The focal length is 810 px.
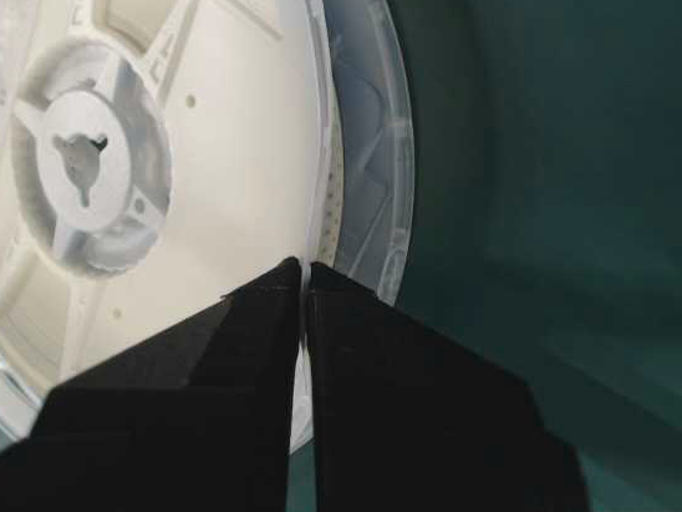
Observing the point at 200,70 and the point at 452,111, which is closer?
the point at 452,111

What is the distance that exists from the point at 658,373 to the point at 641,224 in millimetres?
25

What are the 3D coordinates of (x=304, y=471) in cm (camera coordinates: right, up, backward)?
(-0.9, -5.0, -18.8)

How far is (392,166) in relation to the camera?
17.1 cm

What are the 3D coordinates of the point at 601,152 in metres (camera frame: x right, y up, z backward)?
(0.043, 0.017, -0.136)

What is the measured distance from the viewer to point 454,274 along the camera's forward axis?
0.507ft

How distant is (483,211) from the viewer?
0.489 feet

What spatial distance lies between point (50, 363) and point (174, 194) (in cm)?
7.2

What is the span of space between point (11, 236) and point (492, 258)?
14.7cm

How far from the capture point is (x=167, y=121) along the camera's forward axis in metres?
0.19

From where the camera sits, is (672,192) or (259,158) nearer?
(672,192)

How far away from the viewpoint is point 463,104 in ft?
0.48

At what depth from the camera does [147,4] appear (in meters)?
0.19

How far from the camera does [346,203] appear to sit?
17.5 cm

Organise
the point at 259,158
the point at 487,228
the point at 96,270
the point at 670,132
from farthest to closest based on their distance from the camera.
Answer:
the point at 96,270
the point at 259,158
the point at 487,228
the point at 670,132

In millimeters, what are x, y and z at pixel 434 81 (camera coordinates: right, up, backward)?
(19, 35, -163)

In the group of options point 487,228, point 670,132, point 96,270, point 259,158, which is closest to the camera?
point 670,132

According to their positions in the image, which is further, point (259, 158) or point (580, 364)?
point (259, 158)

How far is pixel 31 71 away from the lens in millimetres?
211

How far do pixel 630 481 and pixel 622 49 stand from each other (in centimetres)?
7.7

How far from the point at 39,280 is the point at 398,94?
12.1 cm

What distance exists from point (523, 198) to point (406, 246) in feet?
0.11

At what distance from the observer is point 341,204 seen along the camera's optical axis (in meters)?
0.17
